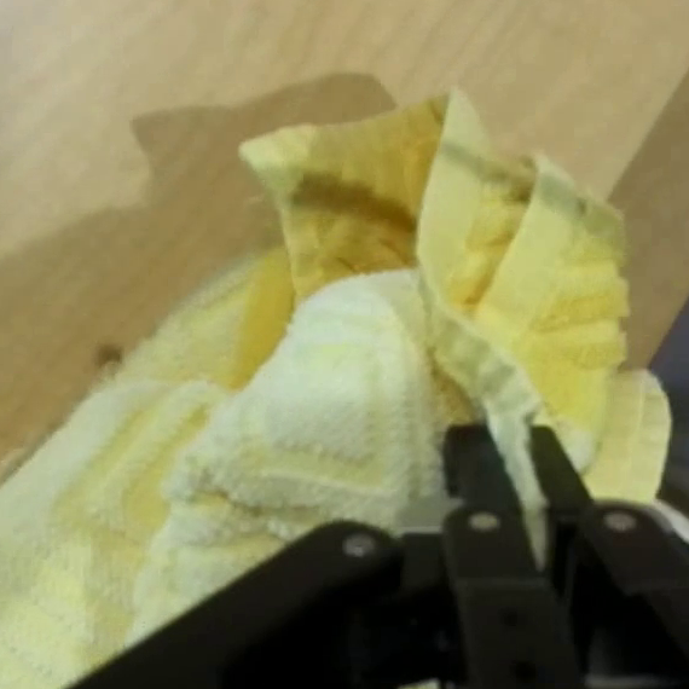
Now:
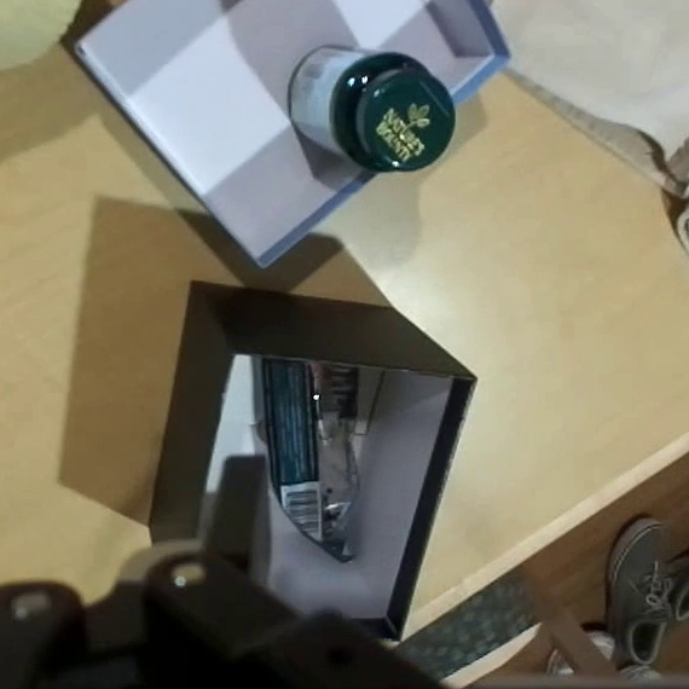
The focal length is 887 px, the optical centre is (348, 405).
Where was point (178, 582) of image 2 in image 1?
on the gripper
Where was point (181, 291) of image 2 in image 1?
out of view
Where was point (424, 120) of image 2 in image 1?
out of view
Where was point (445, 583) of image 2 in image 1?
out of view
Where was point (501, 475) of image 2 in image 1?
out of view
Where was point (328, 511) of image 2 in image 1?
out of view
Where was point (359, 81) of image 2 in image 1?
out of view
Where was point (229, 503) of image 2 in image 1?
on the gripper
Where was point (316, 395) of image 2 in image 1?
out of view
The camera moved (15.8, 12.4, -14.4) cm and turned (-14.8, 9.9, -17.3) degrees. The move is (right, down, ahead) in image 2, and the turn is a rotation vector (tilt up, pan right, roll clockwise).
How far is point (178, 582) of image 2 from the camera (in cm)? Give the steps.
In image 1: it moves with the camera, so can't triangulate
Estimated depth ≈ 11.3 cm
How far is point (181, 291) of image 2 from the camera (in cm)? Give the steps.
In image 1: out of view, so can't triangulate
Estimated depth ≈ 46.9 cm
